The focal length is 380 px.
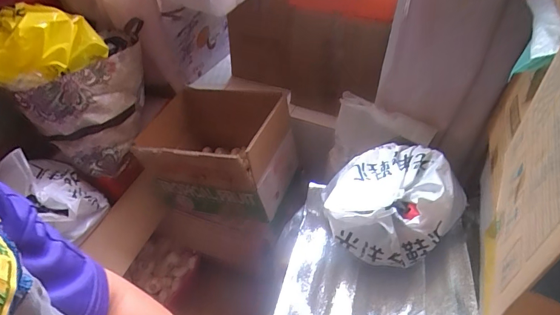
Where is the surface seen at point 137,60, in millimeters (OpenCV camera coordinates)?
(-414, -283, 1113)

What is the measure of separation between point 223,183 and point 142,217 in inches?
13.69

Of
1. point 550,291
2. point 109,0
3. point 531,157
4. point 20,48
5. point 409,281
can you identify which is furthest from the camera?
point 109,0

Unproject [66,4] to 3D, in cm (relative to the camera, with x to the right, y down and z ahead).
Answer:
(-62.8, -45.1, 112.6)

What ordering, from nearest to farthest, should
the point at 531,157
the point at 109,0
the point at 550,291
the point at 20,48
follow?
the point at 550,291
the point at 531,157
the point at 20,48
the point at 109,0

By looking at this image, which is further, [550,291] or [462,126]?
[462,126]

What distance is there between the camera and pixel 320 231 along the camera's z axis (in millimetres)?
937

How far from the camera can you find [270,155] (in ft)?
3.180

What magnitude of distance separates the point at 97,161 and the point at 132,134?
4.90 inches

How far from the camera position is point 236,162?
857 mm

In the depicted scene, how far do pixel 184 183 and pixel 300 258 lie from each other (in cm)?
38.6

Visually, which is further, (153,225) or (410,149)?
(153,225)

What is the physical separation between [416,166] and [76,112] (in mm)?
829

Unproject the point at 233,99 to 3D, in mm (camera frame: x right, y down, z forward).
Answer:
(-135, -169, 1114)

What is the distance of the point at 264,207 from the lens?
956mm

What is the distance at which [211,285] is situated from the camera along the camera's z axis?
1.165 m

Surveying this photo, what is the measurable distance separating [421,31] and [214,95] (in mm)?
602

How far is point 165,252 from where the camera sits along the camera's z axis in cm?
116.1

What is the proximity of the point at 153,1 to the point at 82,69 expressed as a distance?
1.023 feet

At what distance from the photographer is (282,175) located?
101.3 centimetres

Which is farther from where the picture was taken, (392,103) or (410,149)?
(392,103)

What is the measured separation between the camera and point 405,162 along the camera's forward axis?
839 mm

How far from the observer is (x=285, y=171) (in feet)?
3.349
